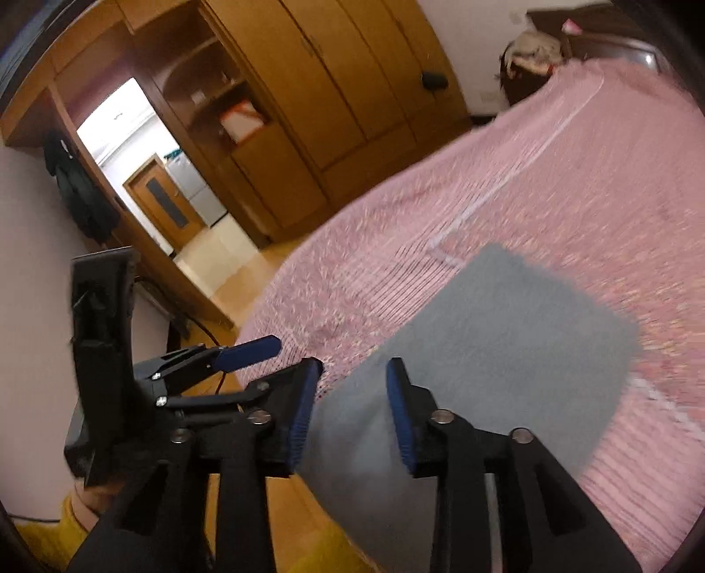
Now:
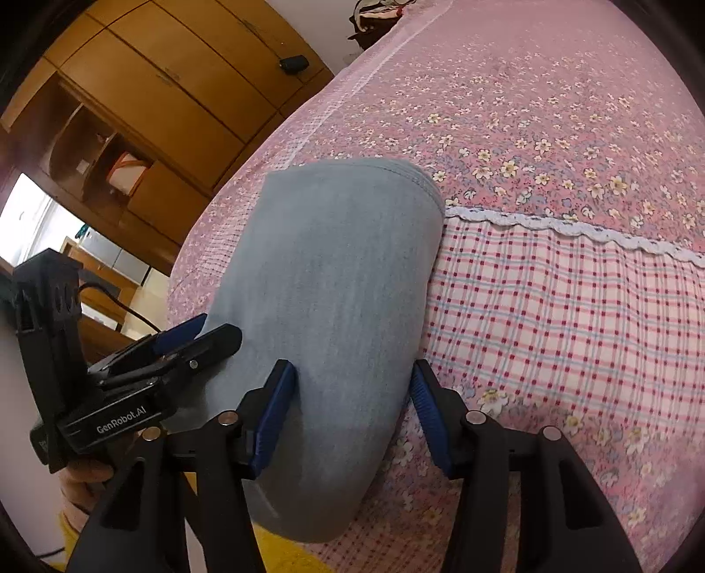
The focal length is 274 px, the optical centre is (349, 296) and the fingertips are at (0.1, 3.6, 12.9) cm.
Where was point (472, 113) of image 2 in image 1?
[647, 264]
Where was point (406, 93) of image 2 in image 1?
[586, 198]
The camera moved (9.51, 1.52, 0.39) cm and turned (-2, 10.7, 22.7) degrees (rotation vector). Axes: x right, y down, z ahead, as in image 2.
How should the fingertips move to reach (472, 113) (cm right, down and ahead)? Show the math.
Match in image 1: (647, 264)
Lens distortion: too large to triangulate
Depth: about 14.5 cm
Right of the camera: about 8.6 cm
Down from the camera: about -12.9 cm
From the fingertips = (right, down, depth) - fingertips = (8.6, -12.9, 14.5) - (0.1, 3.6, 12.9) = (8.5, -16.5, 1.6) cm
Between the fingers? no
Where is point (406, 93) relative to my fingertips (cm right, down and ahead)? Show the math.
Match in image 1: (586, 198)
Lens distortion: too large to triangulate
Depth: about 21.2 cm
Right of the camera: about 5.7 cm
Down from the camera: about -20.2 cm
From the fingertips = (right, down, depth) - fingertips = (5.7, -20.2, 21.2) - (0.1, 3.6, 12.9) = (5.6, -23.8, 8.3) cm
Between the fingers? no
